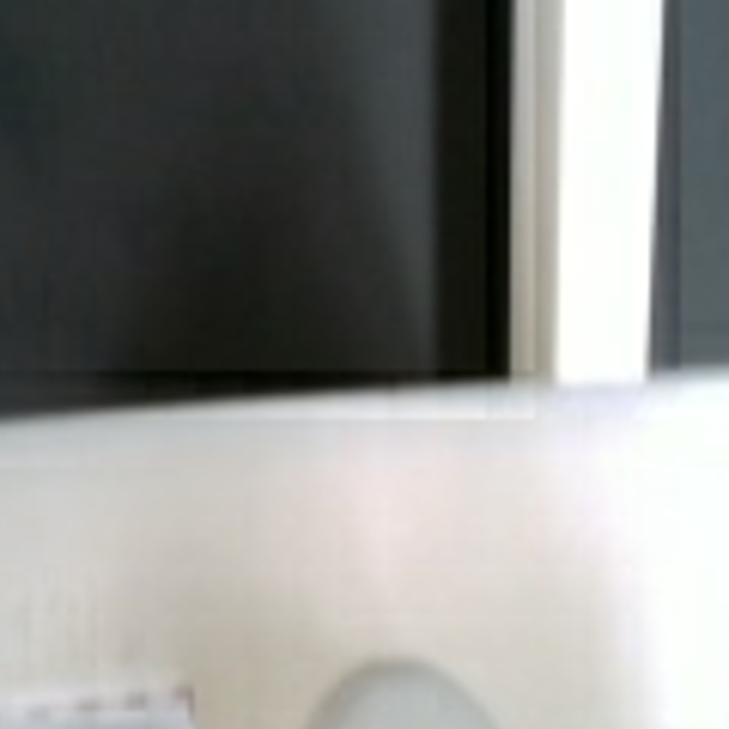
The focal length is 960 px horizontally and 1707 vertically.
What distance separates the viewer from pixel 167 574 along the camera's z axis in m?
0.162

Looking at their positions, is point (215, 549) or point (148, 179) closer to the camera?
point (215, 549)

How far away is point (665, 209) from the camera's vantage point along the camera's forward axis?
231 mm

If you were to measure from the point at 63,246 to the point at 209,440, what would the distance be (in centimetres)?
6.3

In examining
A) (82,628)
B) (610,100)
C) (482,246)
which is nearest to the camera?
(82,628)

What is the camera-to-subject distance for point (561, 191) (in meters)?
0.195

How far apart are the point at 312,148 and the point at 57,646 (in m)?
0.085

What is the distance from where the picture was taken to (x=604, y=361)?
203 mm

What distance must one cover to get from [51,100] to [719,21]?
15.0 centimetres

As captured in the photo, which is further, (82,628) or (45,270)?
(45,270)

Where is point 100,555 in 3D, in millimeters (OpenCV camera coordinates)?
(-44, 18, 161)

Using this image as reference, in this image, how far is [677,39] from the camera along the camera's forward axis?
22.3cm

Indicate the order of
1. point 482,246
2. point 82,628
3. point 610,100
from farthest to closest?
point 482,246, point 610,100, point 82,628

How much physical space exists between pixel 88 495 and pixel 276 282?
67 mm

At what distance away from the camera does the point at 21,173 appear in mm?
203

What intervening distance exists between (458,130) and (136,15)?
0.072m

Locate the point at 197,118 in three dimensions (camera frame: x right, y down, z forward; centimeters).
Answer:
(-3.6, -3.0, 20.7)

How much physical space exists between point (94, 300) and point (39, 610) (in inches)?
2.38

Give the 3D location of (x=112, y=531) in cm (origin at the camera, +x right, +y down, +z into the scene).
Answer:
(-4.2, 1.6, 16.1)

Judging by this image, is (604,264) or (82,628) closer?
(82,628)

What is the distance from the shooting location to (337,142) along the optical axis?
214mm

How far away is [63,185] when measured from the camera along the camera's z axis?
20.5 centimetres

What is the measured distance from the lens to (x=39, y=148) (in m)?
0.203
